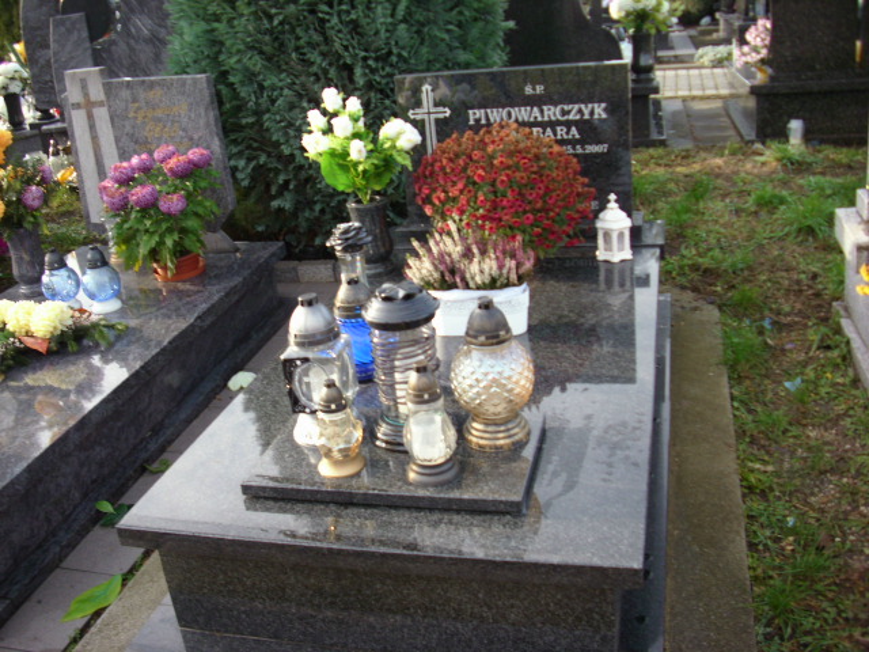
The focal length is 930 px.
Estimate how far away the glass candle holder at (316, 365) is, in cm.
191.0
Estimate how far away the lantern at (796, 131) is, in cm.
595.3
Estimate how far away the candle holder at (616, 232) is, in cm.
301.0
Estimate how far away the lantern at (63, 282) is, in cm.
342.4
